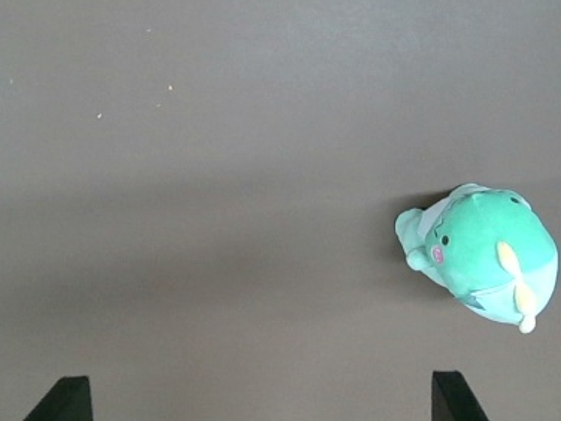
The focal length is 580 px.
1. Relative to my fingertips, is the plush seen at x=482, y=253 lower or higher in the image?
higher
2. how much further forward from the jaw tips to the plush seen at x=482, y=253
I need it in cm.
29 cm
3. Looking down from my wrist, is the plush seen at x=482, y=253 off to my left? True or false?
false
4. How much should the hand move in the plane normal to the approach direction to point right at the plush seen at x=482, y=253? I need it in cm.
16 cm right, then 4 cm down
